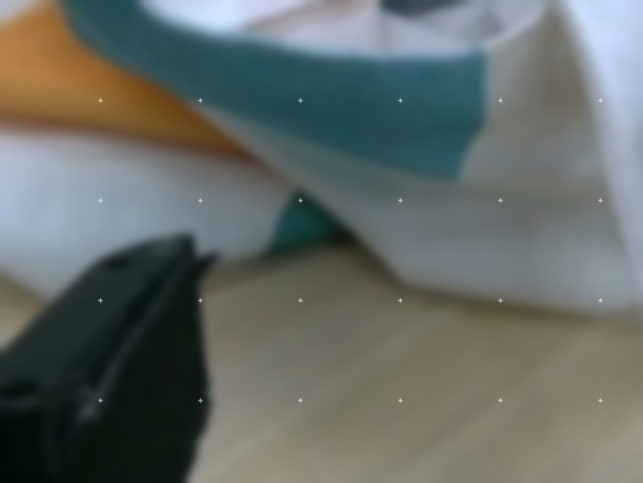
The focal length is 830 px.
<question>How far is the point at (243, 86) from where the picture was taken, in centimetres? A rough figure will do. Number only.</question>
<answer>14</answer>
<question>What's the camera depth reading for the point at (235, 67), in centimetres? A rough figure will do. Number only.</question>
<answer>14</answer>
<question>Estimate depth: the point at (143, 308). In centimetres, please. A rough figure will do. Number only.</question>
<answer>8</answer>
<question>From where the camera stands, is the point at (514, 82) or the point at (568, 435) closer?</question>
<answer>point at (514, 82)</answer>
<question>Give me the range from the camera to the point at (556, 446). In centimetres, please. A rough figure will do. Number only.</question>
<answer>17</answer>
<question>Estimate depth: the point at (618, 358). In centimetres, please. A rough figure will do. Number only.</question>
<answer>18</answer>
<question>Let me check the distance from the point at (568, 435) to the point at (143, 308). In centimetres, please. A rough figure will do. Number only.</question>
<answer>12</answer>
